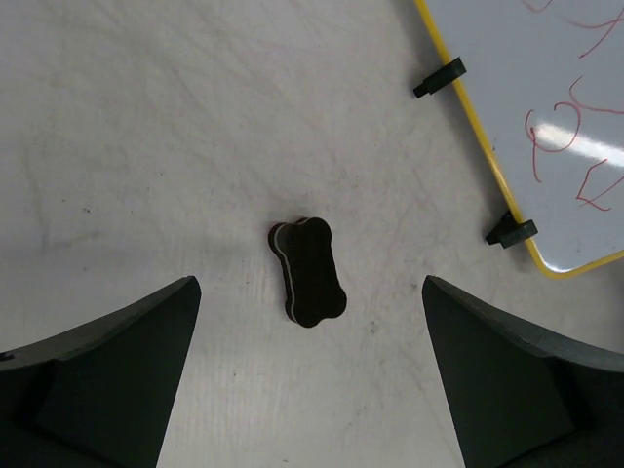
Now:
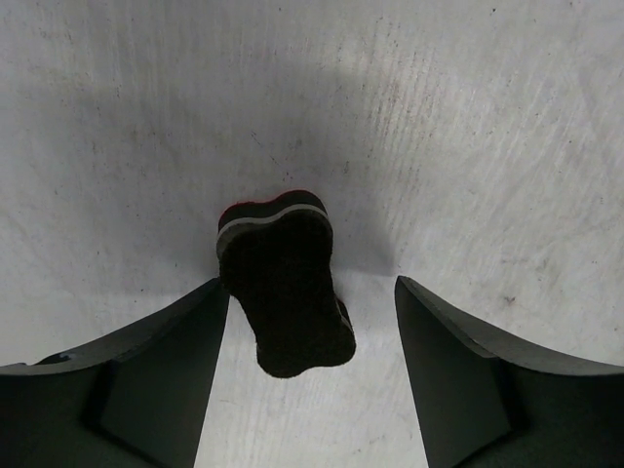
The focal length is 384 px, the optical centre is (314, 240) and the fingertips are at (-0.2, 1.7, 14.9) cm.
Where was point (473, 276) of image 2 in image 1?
[394, 270]
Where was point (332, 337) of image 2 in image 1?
[334, 295]
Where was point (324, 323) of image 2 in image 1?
[330, 285]
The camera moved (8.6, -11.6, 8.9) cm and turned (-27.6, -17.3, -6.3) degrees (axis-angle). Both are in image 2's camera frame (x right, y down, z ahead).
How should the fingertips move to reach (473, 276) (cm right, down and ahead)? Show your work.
Match in image 1: (394, 270)
Lens distortion: small
Without the rotation = (394, 270) rotated by (27.6, 17.3, 6.3) degrees = (550, 85)
Parallax in y = 85 − 276 = -191 px
Pixels from centre = 85 − 240 = -155 px
Depth = (focal length × move down − pixels from centre × move ahead) / parallax = (384 × (-11.6) − (-155) × 8.9) / (-191) = (-4454.4 − (-1379.5)) / (-191) = -3074.9 / (-191) = 16.1 cm
Right of the camera = (x − centre x) × depth / focal length = (473 − 314) × 16.1 / 384 = 6.7 cm
Down from the camera = (y − centre y) × depth / focal length = (276 − 240) × 16.1 / 384 = 1.5 cm
From the fingertips = (right, down, depth) − fingertips = (6.7, 1.5, 16.1) − (-0.2, 1.7, 14.9) = (6.9, -0.2, 1.2) cm
Would the fingertips close on that exact spot? no
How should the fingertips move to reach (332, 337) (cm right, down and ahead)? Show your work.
Match in image 1: (334, 295)
Lens distortion: small
Without the rotation = (334, 295) rotated by (27.6, 17.3, 6.3) degrees = (466, 110)
Parallax in y = 110 − 337 = -227 px
Pixels from centre = 110 − 240 = -130 px
Depth = (focal length × move down − pixels from centre × move ahead) / parallax = (384 × (-11.6) − (-130) × 8.9) / (-227) = (-4454.4 − (-1157)) / (-227) = -3297.4 / (-227) = 14.5 cm
Right of the camera = (x − centre x) × depth / focal length = (332 − 314) × 14.5 / 384 = 0.7 cm
Down from the camera = (y − centre y) × depth / focal length = (337 − 240) × 14.5 / 384 = 3.7 cm
From the fingertips = (right, down, depth) − fingertips = (0.7, 3.7, 14.5) − (-0.2, 1.7, 14.9) = (0.9, 2.0, -0.4) cm
Would the fingertips close on that exact spot? yes
